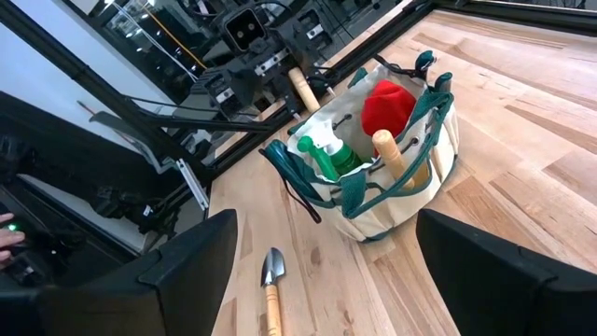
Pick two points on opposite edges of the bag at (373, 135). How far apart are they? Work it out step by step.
Actual size ≈ 17.8 cm
Edges: (340, 96), (427, 201)
Size in the image = √((427 - 340)² + (201 - 96)²) = 136 px
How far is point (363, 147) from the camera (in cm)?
43.8
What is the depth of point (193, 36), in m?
3.434
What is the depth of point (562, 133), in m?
0.336
